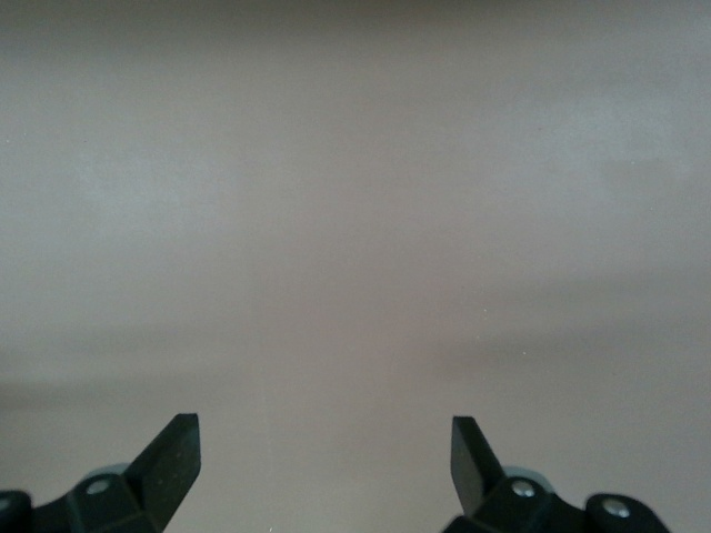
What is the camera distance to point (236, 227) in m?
0.549

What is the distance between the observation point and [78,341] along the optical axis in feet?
1.854

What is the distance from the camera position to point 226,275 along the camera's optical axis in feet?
1.825

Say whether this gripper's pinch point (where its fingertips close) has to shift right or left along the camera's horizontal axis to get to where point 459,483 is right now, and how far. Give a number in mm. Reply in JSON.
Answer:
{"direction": "right", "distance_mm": 43}

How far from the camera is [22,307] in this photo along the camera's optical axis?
559 mm

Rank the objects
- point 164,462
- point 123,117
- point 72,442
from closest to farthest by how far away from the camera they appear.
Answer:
point 164,462, point 123,117, point 72,442

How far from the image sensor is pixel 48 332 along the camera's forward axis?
0.563 m

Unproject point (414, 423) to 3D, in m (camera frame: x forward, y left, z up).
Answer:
(0.582, -0.077, -0.211)

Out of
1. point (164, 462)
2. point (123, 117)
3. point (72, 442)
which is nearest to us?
point (164, 462)

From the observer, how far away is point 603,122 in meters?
0.538

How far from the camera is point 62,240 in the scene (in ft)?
1.802

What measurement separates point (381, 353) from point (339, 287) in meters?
0.105

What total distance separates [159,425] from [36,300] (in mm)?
231

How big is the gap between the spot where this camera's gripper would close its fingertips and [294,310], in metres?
0.405

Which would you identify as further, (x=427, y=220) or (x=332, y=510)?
(x=332, y=510)

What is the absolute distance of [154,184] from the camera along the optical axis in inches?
21.34

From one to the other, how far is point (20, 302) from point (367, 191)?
1.561 ft

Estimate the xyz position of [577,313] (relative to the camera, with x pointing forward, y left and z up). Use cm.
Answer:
(56.6, -29.0, -6.0)

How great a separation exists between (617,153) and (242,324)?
0.529 m

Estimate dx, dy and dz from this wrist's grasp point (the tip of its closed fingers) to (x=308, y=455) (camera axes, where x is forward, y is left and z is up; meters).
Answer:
(0.423, 0.058, -0.197)

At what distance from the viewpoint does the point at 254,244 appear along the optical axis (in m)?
0.552

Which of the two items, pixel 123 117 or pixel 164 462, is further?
pixel 123 117

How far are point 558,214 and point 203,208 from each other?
1.490ft

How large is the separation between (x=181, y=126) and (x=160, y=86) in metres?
0.054

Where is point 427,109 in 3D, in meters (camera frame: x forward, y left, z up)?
(0.534, -0.086, 0.198)

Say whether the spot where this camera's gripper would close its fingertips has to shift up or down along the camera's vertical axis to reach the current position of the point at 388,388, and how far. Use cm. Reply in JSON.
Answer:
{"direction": "down", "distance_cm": 10.1}

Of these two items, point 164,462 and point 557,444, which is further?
point 557,444
